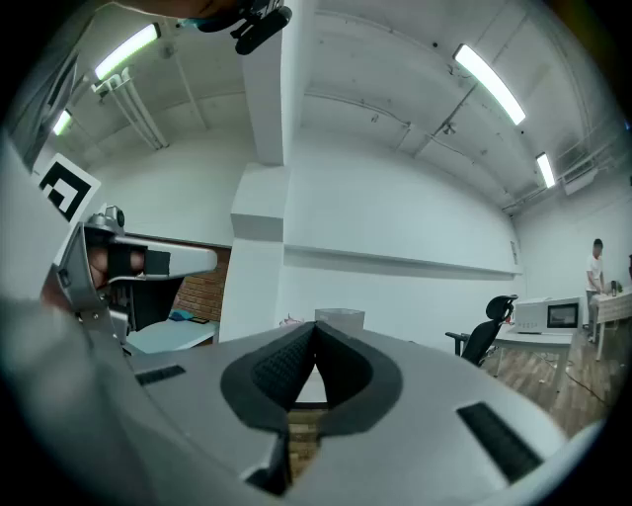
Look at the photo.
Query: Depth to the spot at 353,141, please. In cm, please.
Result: Close to 153.4 cm.
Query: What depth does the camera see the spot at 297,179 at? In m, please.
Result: About 1.297 m from the camera.
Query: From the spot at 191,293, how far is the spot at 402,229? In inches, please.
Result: Approximately 79.4 in.
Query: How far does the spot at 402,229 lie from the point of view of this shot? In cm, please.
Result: It's roughly 130.4 cm from the lens.
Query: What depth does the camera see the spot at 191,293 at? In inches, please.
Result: Looks like 41.2 in.
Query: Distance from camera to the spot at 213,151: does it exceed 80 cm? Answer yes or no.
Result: Yes.
